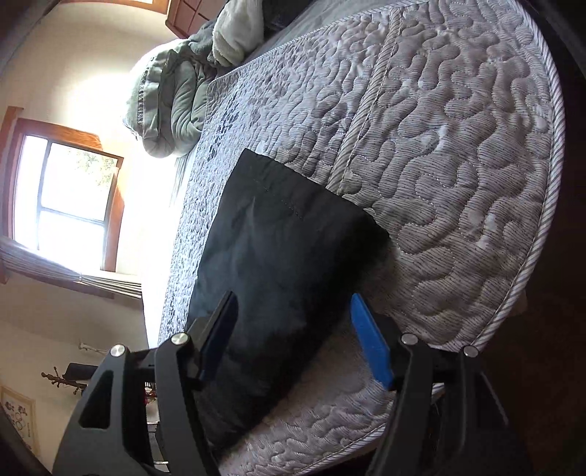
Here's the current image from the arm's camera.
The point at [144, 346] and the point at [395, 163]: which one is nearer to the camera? point at [395, 163]
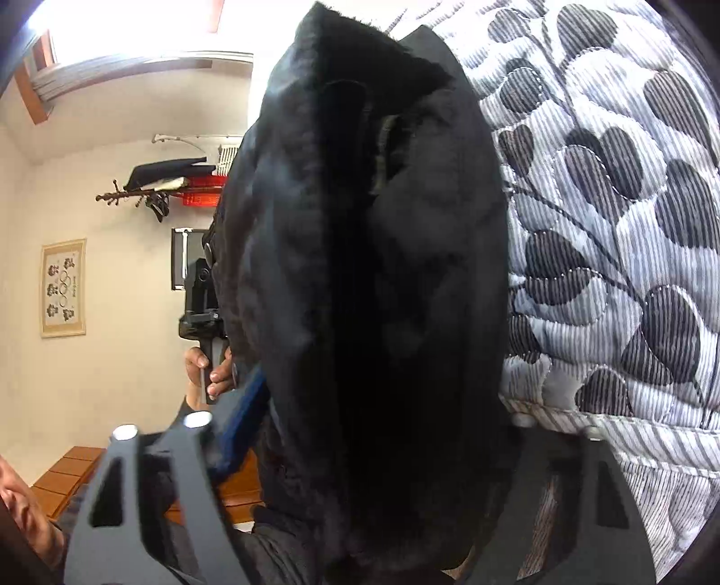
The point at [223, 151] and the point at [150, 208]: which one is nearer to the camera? point at [150, 208]
